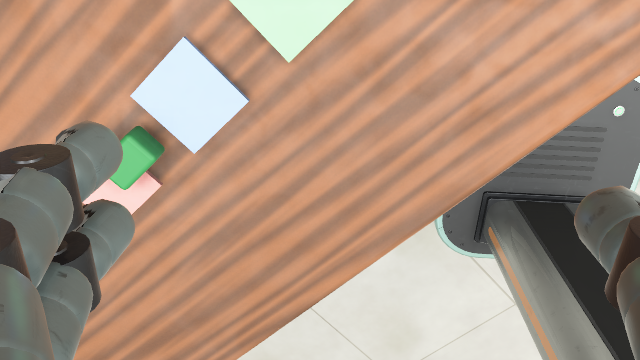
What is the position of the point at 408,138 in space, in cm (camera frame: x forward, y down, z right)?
(38.2, -3.3, 7.1)

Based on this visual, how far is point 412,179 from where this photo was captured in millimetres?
398

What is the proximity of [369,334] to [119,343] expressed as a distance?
1.198 metres

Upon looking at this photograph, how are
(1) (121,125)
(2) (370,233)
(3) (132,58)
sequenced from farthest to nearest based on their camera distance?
(2) (370,233)
(1) (121,125)
(3) (132,58)

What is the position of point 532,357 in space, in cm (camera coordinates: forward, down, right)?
(159.1, 59.2, 70.9)

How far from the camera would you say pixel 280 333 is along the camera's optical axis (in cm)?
160.2

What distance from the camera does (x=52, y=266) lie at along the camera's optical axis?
10.4cm

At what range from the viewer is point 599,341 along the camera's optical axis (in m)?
0.669

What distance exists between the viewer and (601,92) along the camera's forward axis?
358 millimetres

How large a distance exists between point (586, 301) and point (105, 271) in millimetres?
798

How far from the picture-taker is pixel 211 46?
358 millimetres

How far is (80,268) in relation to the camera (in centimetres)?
10.9

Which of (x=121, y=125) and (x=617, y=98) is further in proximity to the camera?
(x=617, y=98)

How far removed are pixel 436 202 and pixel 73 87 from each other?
0.310m

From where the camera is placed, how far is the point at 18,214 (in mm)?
82

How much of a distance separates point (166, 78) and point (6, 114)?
0.471 ft

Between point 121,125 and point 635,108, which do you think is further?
point 635,108

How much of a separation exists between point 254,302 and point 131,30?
267 millimetres

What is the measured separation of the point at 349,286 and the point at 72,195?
4.735 feet

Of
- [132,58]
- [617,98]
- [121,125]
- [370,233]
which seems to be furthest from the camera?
[617,98]

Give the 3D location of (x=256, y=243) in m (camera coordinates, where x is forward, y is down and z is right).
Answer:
(0.434, 0.058, -0.058)

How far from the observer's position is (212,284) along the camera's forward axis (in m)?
0.458

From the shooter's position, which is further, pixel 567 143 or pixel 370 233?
pixel 567 143
